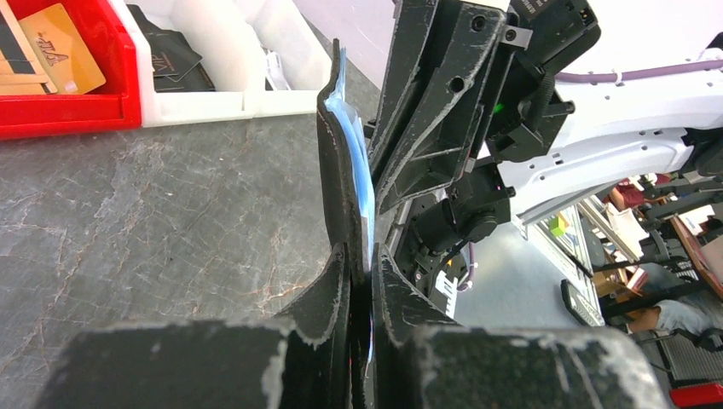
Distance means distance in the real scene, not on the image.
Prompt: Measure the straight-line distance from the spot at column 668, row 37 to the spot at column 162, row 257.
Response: 0.759 m

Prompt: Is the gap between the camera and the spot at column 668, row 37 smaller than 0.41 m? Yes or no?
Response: no

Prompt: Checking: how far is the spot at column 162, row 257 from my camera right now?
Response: 0.301 m

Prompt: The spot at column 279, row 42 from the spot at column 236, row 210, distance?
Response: 0.267 m

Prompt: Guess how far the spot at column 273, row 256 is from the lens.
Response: 0.370 m

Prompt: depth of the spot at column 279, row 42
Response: 0.504 m

